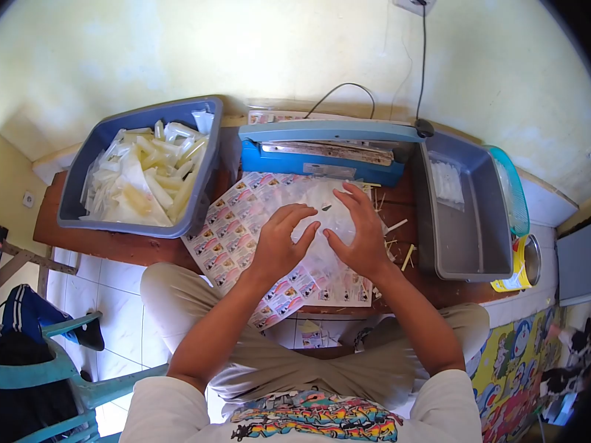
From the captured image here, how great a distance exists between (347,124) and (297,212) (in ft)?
0.70

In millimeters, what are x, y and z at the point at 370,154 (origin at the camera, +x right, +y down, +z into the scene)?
(177, -157, 493)

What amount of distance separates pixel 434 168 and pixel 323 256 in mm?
427

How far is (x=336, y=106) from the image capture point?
20.82 inches

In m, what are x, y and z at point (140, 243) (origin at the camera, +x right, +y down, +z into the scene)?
(-0.412, 0.055, 0.501)

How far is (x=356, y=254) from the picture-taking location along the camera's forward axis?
36.5 cm

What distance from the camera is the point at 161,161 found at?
49.8 cm

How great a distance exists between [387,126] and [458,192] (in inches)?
13.65

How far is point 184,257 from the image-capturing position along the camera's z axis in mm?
487

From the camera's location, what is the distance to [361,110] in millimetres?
515

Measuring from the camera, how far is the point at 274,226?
355 mm

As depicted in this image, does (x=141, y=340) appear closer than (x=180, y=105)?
No

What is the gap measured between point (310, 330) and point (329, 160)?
56.3 centimetres

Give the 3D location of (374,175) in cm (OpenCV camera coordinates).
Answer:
(19.2, -11.3, 52.2)

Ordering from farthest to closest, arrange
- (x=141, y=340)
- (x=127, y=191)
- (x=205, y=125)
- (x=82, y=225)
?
(x=141, y=340) → (x=205, y=125) → (x=127, y=191) → (x=82, y=225)

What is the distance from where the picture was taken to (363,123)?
42.0 cm

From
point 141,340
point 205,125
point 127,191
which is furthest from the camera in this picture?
point 141,340

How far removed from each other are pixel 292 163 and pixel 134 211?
390 mm

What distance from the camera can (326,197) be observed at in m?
0.51

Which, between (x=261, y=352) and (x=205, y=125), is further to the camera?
(x=205, y=125)

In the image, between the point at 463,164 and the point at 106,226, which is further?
the point at 463,164

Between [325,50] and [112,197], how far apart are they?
23.78 inches

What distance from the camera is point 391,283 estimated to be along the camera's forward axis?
1.165 ft
